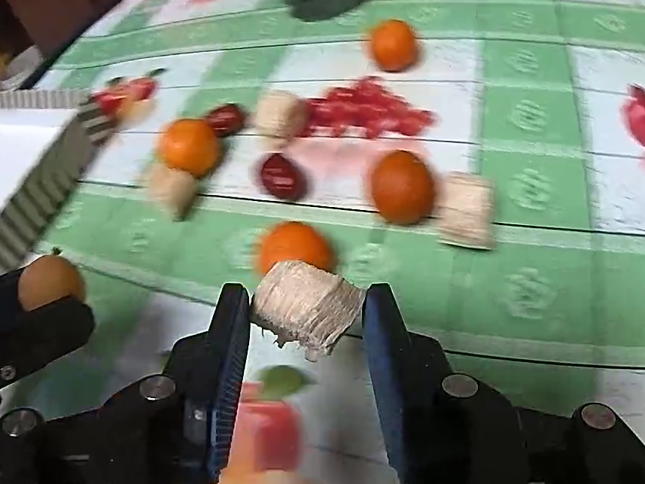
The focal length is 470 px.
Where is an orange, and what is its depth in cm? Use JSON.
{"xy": [291, 239], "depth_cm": 18.3}
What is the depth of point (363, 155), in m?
0.23
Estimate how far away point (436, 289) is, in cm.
17.6
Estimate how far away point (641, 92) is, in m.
0.21
